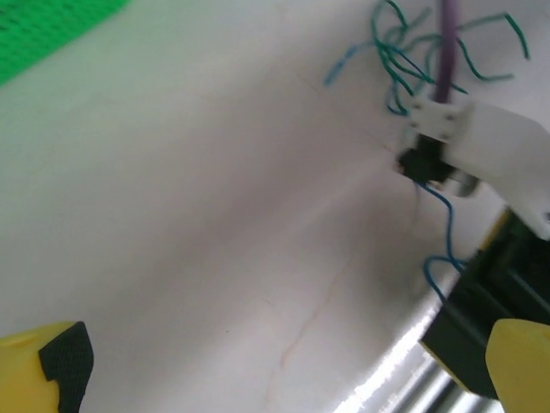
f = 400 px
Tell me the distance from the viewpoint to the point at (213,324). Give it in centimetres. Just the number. 24
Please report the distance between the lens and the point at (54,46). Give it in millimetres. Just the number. 262
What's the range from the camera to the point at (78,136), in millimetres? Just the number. 260
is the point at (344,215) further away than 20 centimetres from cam yep
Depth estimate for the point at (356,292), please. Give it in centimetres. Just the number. 26
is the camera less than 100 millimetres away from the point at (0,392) yep
